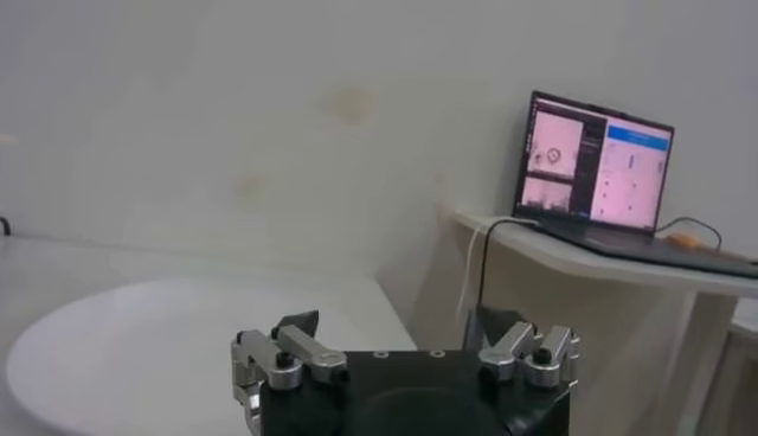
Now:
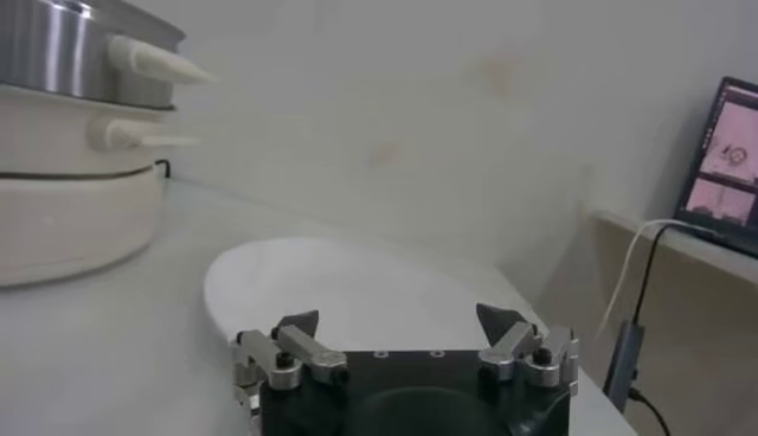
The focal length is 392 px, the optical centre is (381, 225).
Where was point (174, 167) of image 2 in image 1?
[12, 224]
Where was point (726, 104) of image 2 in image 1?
[538, 114]
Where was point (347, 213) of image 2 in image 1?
[218, 246]
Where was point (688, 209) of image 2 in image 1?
[523, 203]
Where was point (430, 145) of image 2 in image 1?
[291, 171]
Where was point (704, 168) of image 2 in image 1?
[530, 168]
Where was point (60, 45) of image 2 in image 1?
out of view
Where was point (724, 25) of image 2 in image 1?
[527, 48]
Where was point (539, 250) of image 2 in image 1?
[408, 256]
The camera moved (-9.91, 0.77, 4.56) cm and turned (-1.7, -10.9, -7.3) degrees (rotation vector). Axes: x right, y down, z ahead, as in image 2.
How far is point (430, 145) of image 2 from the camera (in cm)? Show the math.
Same point in image 1: (291, 171)
Lens distortion: small
Corrected for the turn = (291, 171) rotated by (1.7, 10.9, 7.3) degrees = (375, 154)
Parallax in x = 375 - 430 = -55 px
Pixels from centre = 375 - 381 = -6 px
Depth = (focal length * move right - pixels from centre * move ahead) / parallax = (392 * (-9.91) - (-6) * 4.56) / (-55) = (-3884.72 - (-27.36)) / (-55) = -3857.36 / (-55) = 70.1 cm
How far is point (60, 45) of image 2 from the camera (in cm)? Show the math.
Same point in image 1: out of view, so can't triangulate
Depth by eye: about 25.9 cm
